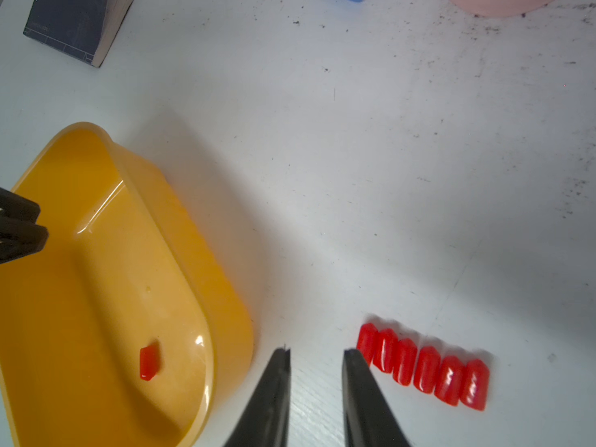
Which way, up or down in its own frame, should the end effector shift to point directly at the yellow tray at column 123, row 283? down
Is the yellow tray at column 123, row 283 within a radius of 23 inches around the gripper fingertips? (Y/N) Y
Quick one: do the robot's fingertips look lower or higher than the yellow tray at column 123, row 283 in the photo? lower
